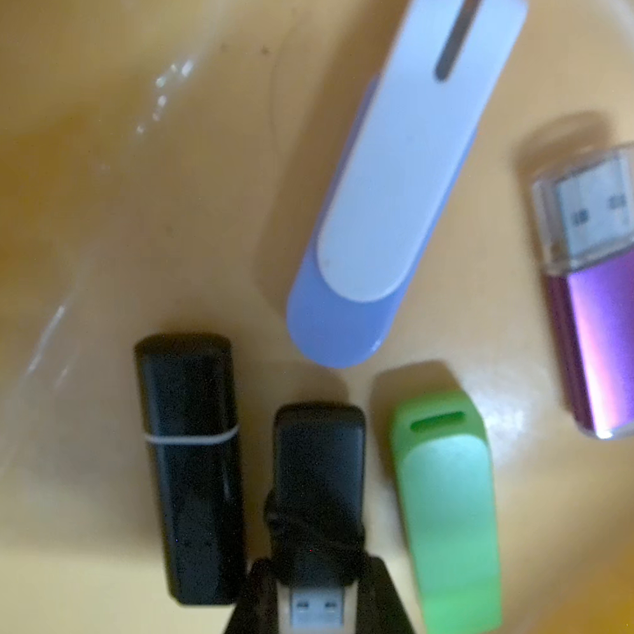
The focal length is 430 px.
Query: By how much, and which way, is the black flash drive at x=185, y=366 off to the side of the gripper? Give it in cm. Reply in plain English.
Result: The TCP must translate sideways to align with the black flash drive at x=185, y=366, by 2.6 cm to the left.
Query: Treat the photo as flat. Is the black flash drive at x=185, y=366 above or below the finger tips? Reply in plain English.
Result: The black flash drive at x=185, y=366 appears above the finger tips in the photo.
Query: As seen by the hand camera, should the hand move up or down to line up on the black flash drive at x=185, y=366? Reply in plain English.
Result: As shown by the wrist cam, the gripper reaches the black flash drive at x=185, y=366 in aim by moving up.
